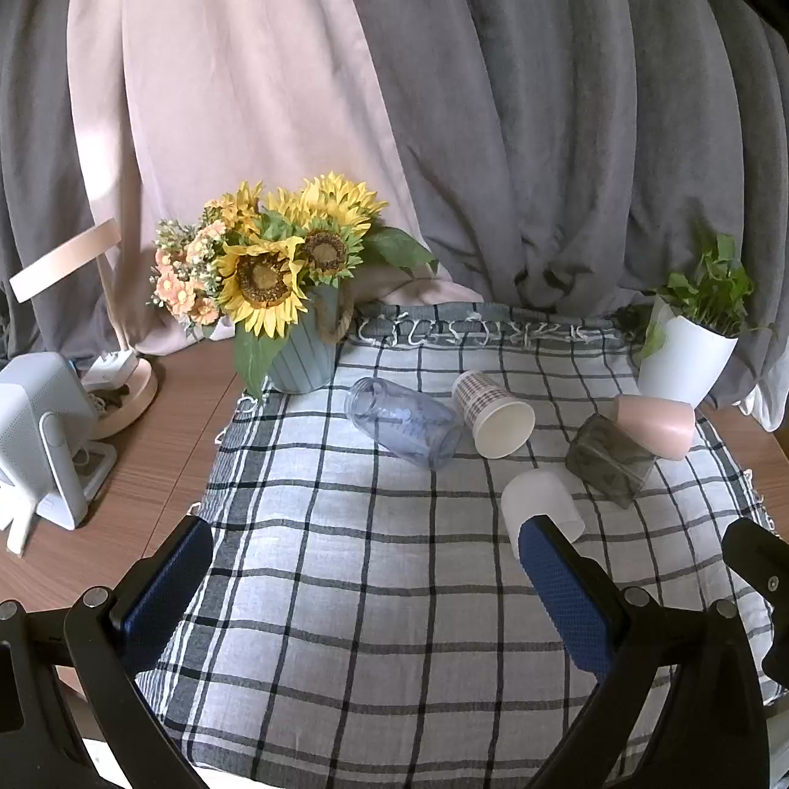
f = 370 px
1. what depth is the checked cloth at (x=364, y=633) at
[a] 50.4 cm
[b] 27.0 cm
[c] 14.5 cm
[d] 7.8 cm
b
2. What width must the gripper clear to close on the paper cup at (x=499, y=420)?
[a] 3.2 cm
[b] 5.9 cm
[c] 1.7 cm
b
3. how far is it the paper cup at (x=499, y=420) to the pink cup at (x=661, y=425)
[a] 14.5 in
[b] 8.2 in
b
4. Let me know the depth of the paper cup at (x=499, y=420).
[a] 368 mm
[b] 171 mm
a
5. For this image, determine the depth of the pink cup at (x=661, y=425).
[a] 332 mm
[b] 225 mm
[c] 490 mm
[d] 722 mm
a
